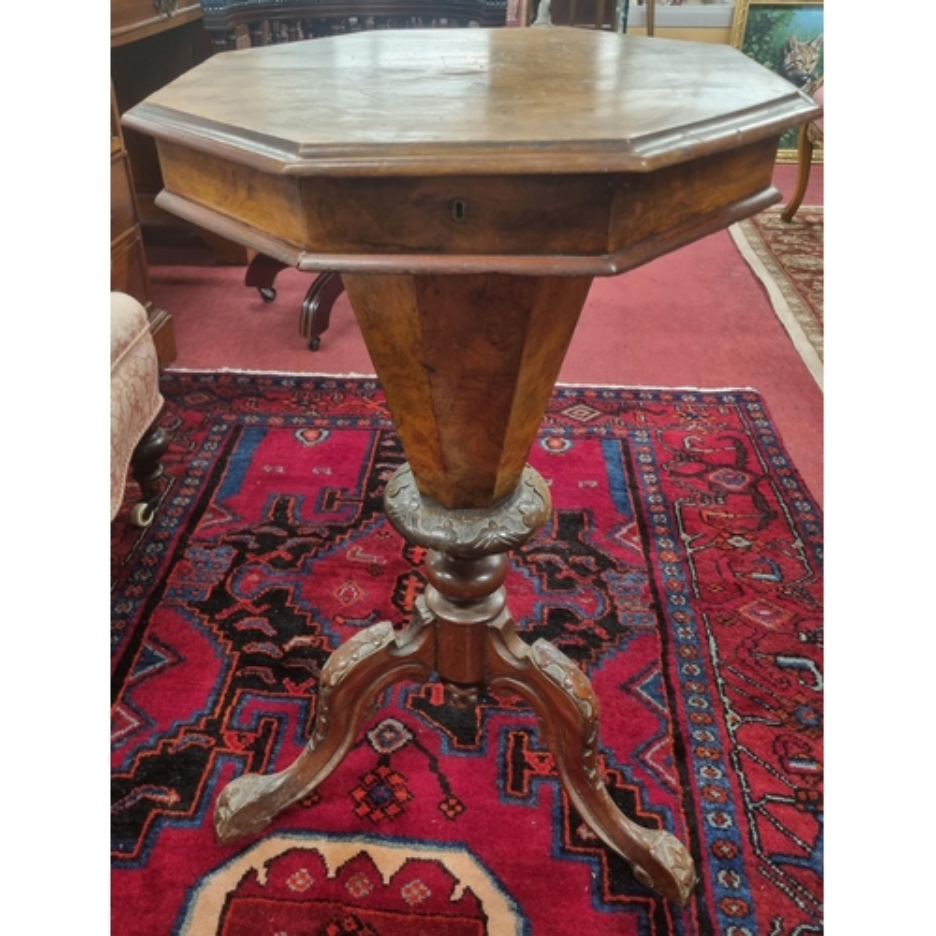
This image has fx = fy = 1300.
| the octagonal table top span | 49.7 centimetres |
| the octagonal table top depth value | 92.9 centimetres |
